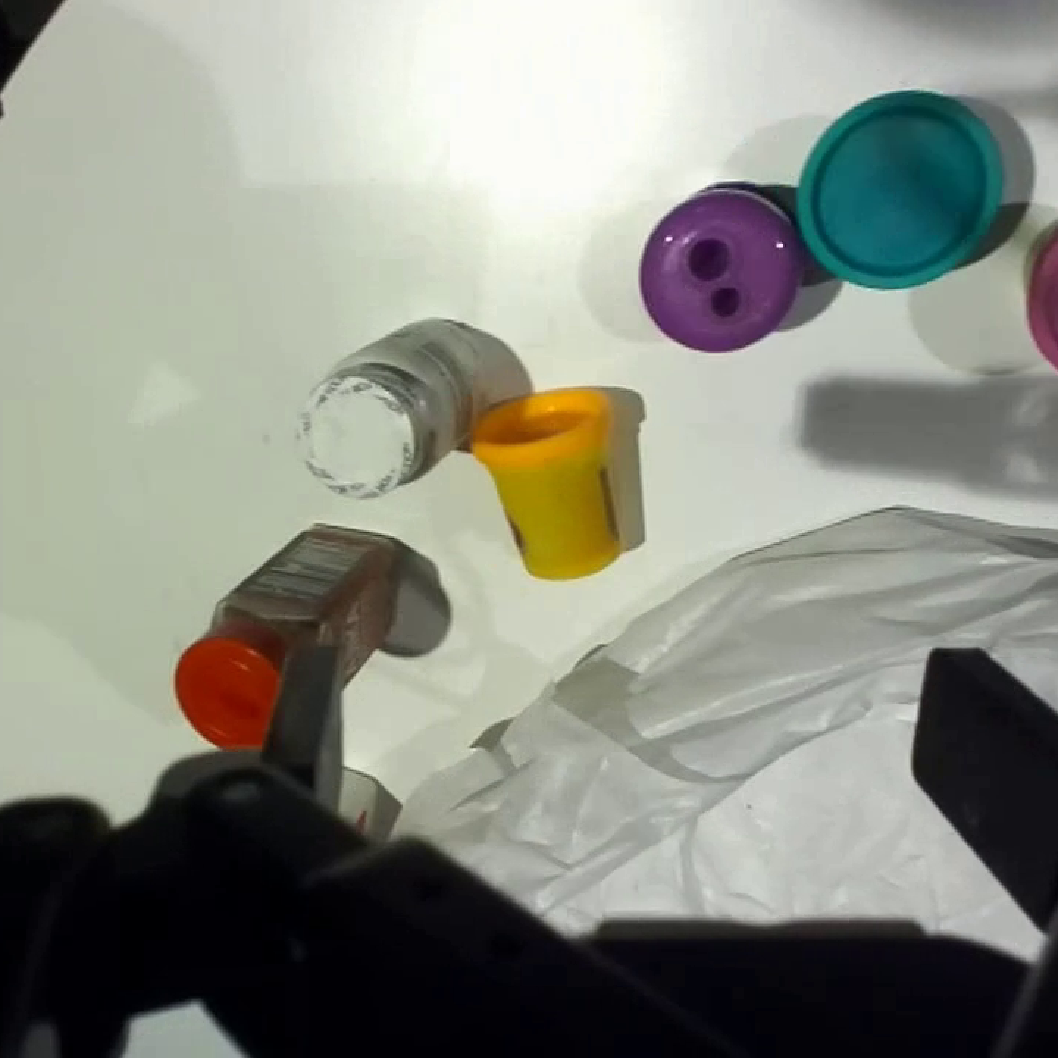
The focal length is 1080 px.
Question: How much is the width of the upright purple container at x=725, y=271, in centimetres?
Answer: about 4.6 centimetres

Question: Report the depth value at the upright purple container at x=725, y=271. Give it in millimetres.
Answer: about 310 millimetres

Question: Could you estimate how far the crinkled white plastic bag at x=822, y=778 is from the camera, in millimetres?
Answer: about 411 millimetres

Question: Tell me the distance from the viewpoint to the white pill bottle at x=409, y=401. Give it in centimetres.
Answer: about 31.9 centimetres

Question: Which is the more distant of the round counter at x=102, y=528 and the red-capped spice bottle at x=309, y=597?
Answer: the round counter

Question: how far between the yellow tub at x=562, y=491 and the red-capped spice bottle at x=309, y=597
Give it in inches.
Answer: about 3.7 inches

